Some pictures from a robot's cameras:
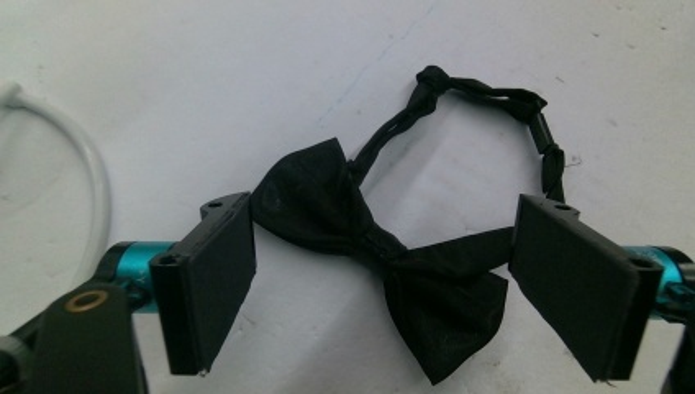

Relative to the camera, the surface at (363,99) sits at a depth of 17 cm.
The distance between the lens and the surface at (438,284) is 12 cm.
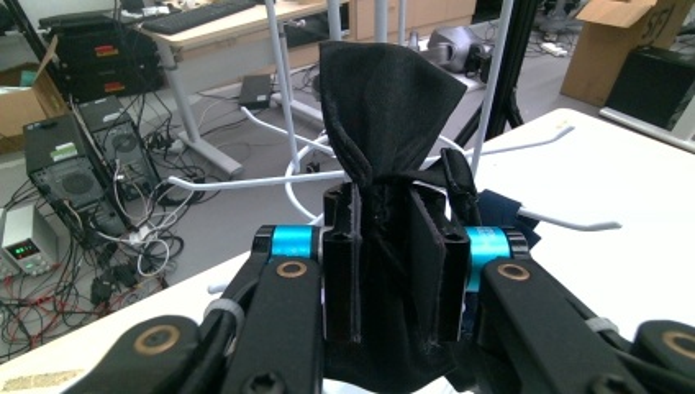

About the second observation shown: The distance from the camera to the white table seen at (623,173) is 51 cm.
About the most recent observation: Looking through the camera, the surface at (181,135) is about 177 cm away.
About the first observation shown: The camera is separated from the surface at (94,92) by 16 cm.
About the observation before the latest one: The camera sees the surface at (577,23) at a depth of 19 cm.
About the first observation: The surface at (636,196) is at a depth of 16 cm.
